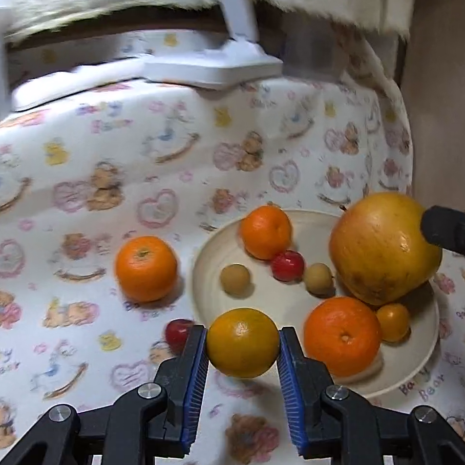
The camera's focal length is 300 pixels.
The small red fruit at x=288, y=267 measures 27mm across.
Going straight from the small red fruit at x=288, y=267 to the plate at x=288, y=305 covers 30mm.
